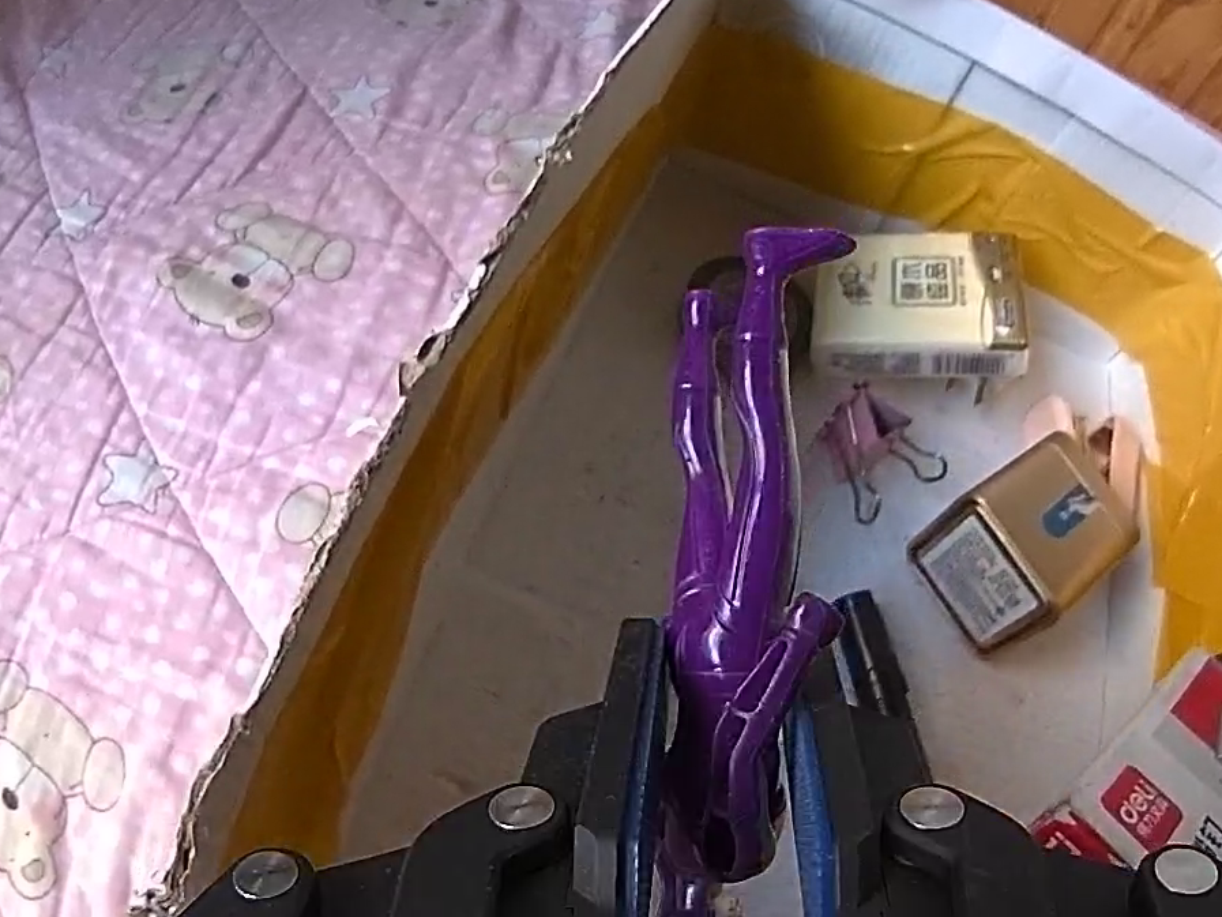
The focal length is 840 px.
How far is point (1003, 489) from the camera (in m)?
0.237
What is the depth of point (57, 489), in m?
0.199
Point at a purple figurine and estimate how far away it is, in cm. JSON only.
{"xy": [744, 641], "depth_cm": 10.7}
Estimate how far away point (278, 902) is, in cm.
6.1
